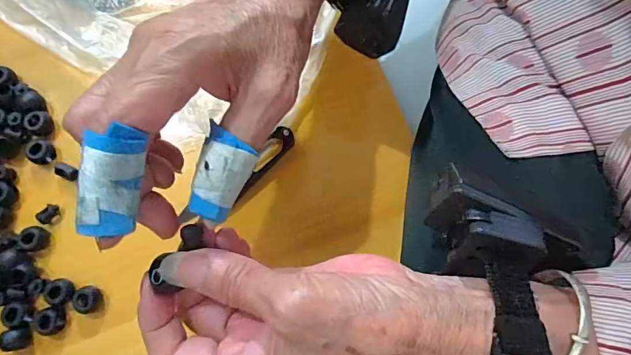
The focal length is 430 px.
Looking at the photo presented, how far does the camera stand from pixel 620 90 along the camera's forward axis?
0.24 metres

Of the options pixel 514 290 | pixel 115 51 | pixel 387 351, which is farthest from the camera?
pixel 115 51

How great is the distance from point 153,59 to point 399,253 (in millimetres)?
200

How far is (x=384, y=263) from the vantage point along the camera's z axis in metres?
0.20

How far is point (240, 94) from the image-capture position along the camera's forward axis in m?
0.18

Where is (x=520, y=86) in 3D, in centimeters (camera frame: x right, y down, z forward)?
(13.1, -5.9, 27.4)

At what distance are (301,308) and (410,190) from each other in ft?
0.55

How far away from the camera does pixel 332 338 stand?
163mm

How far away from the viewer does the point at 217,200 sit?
180 mm

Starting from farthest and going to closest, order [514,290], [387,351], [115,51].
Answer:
[115,51] > [514,290] > [387,351]

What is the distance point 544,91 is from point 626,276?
0.12 metres

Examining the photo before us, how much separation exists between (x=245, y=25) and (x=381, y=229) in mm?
175

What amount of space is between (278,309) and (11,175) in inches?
9.66

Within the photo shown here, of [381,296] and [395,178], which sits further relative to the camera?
[395,178]

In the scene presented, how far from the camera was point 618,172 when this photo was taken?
258mm

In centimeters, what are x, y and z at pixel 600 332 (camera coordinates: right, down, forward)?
(12.2, 6.6, 18.2)

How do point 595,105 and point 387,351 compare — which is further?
point 595,105

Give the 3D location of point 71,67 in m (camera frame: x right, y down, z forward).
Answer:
(-0.181, -0.082, 0.317)

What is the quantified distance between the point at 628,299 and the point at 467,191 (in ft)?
0.28

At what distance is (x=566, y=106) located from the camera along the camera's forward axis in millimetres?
266

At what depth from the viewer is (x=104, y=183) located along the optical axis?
150 millimetres

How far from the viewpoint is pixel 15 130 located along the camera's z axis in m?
0.30

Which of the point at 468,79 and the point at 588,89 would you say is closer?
the point at 588,89
